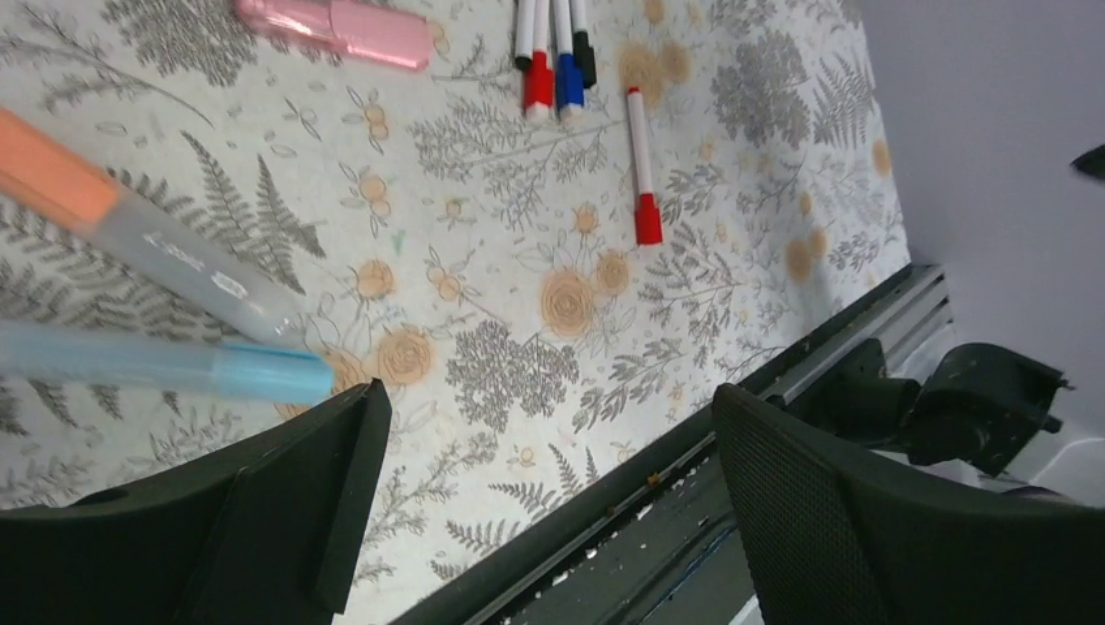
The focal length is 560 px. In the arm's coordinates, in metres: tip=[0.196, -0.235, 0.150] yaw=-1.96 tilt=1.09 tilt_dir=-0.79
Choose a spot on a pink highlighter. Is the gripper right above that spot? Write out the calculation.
Pink highlighter: at (378, 33)
Where the gripper would land: (368, 379)
Offset right in the picture ≈ -0.007 m
Offset up in the picture ≈ 0.162 m
Picture right, in the arm's axes = (cos(yaw), sin(yaw)) = (cos(-1.96), sin(-1.96)) = (-0.379, -0.925)
Picture up, in the arm's axes = (-sin(yaw), cos(yaw)) = (0.925, -0.379)
Move = offset right × picture right + offset up × picture up = -0.007 × (-0.379, -0.925) + 0.162 × (0.925, -0.379) = (0.153, -0.055) m
Target = tip + move = (0.196, -0.235) + (0.153, -0.055) = (0.349, -0.290) m
Length of the move = √(0.153² + (-0.055)²) = 0.163 m
Lined up (within 0.02 m)? 0.163 ≥ 0.02, so no
